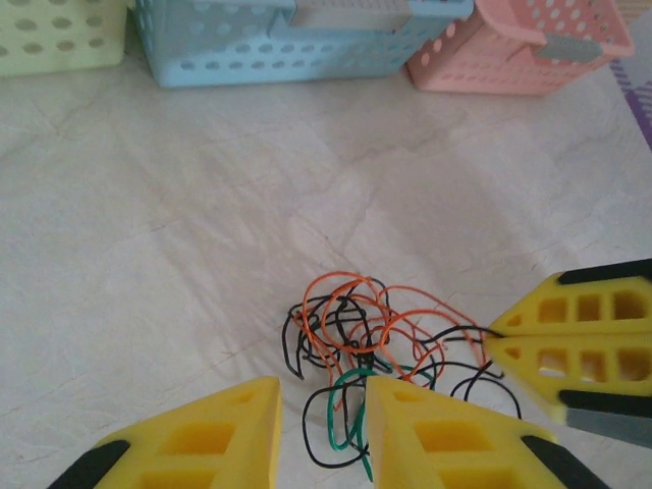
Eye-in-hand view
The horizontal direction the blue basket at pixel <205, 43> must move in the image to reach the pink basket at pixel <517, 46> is right.
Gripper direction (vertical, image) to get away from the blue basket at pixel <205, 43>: down.
